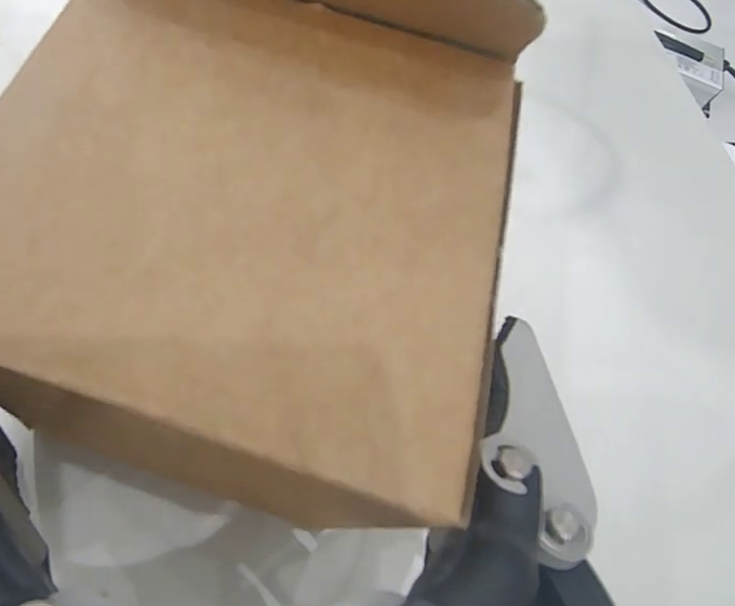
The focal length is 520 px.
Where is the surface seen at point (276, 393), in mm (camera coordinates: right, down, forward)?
(-13, 13, 74)

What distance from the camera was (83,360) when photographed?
6.8cm

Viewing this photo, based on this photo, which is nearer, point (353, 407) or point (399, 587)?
point (353, 407)

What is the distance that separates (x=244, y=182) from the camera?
0.086 m

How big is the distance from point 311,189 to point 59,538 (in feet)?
0.334

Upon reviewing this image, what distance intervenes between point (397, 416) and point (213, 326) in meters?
0.030

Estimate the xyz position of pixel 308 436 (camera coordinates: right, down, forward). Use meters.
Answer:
(-0.008, 0.019, 0.073)

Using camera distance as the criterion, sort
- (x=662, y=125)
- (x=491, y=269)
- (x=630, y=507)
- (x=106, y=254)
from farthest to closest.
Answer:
(x=662, y=125), (x=630, y=507), (x=491, y=269), (x=106, y=254)

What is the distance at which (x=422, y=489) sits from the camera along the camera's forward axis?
7.6 cm

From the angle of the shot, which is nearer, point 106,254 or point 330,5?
point 106,254

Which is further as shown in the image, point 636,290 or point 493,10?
point 636,290

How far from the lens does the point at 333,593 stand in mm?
127

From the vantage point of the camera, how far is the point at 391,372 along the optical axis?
8.1 cm

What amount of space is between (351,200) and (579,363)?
0.377 feet

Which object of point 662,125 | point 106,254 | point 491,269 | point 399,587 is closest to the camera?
point 106,254

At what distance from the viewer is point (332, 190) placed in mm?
91

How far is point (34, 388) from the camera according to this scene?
7.1 cm

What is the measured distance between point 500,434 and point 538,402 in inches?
0.54

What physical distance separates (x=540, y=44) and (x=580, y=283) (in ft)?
0.395

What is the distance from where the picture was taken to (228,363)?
74 millimetres

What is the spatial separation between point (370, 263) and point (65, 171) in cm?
5.4

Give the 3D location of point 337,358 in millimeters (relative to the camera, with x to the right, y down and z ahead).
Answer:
(-4, 8, 79)

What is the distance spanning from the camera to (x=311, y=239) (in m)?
0.086
